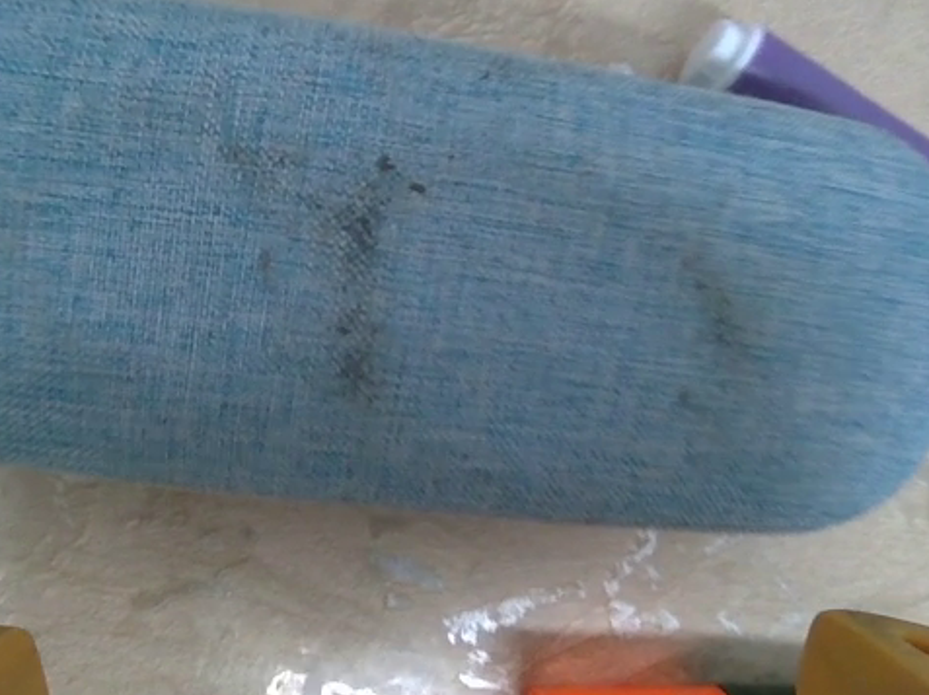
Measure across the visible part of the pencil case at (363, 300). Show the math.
Real size: about 5.5 cm
Endpoints: (338, 498), (398, 35)
Apparent size = sqrt((398 - 338)^2 + (498 - 35)^2) = 467 px
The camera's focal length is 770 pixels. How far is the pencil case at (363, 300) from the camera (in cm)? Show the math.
Distance = focal length * real size / apparent size = 770 * 5.5 / 467 = 9.1 cm
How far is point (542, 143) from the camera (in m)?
0.09
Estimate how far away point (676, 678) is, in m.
0.13
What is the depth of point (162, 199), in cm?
8.5
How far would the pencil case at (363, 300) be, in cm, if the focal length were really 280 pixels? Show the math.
Distance = focal length * real size / apparent size = 280 * 5.5 / 467 = 3.3 cm
